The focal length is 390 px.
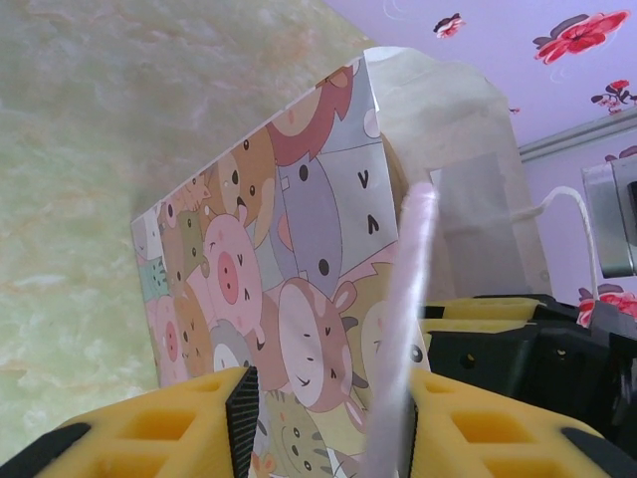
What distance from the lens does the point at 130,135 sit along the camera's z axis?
0.338 meters

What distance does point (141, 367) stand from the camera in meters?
0.310

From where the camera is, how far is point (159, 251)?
0.941 ft

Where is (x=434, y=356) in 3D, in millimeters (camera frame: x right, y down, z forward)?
(46, 46, 153)

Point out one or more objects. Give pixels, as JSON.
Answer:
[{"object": "pale blurred strip", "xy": [403, 329]}]

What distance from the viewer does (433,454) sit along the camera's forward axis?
63mm

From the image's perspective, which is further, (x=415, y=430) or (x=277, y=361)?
(x=277, y=361)

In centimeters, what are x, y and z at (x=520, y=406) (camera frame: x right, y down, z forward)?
(3.6, 3.0, 6.9)

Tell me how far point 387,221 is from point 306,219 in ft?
0.143

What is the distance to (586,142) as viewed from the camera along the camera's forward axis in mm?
819

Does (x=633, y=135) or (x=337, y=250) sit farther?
(x=633, y=135)

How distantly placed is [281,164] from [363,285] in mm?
66

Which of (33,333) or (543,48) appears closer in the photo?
(33,333)

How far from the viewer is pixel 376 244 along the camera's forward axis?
5.27 inches

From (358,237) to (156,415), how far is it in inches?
3.50

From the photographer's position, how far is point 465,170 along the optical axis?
0.218 m

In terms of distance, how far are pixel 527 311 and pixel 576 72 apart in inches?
26.75

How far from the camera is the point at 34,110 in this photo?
0.294m
